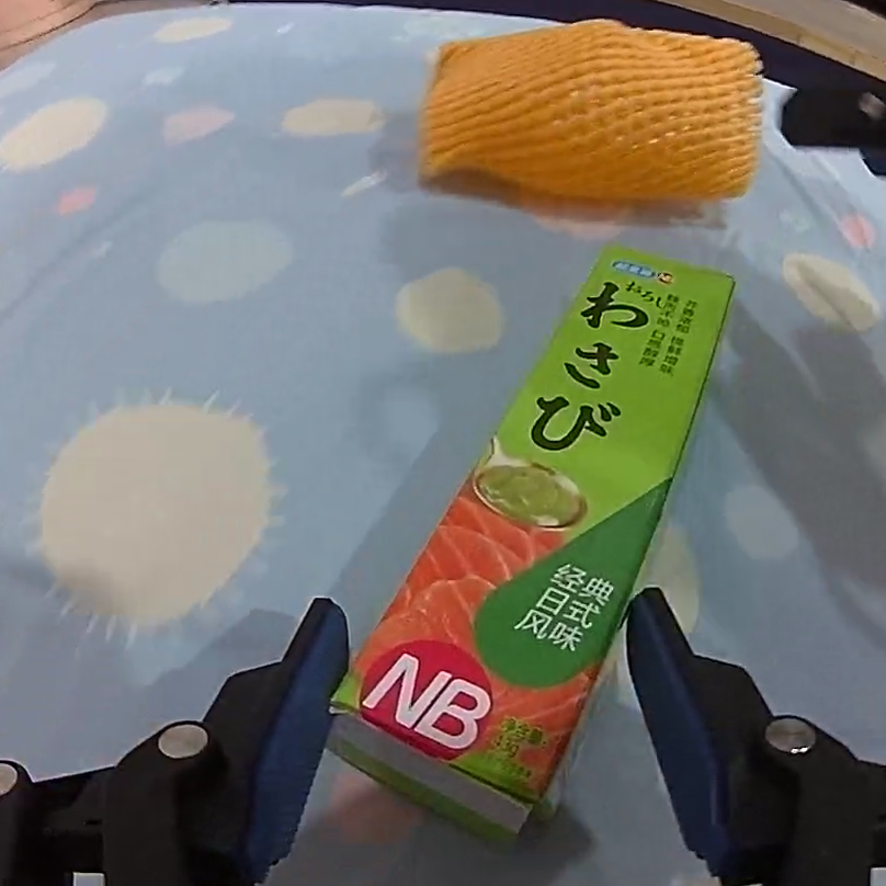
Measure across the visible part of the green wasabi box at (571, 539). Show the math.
Physical span ≈ 3.8 cm
Opposite edges: (458, 491), (641, 569)
Apparent span = √((641 − 458)² + (569 − 491)²) = 199 px
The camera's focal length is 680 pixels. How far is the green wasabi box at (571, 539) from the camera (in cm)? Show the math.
Distance = focal length × physical span / apparent span = 680 × 3.8 / 199 = 13.0 cm
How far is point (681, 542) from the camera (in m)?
0.164
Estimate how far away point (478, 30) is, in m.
0.350
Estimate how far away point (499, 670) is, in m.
0.104
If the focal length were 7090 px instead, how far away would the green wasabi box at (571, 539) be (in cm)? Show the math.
Distance = focal length × physical span / apparent span = 7090 × 3.8 / 199 = 135.4 cm
